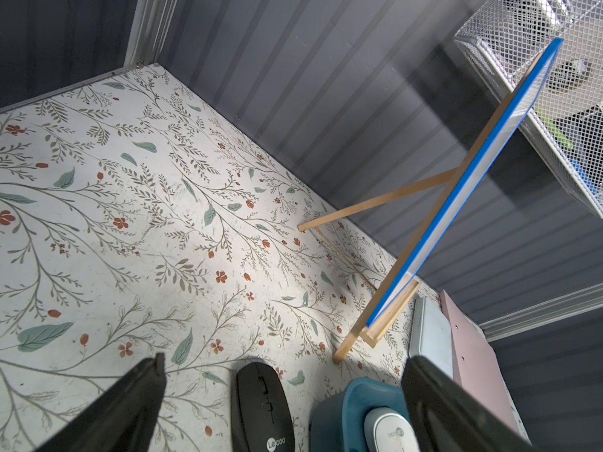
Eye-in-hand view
Question: How far off is the floral table cover at [95, 234] from whoever took this picture?
Answer: 9.6 inches

Question: What's the camera depth reading for point [324, 262]?
Answer: 19.1 inches

Question: More than 30 inches between the camera and point [79, 42]? Write 1 for yes and 0 for no.
Answer: 0

Question: What is the distance between the camera and the easel at [380, 202]?
Answer: 15.8 inches

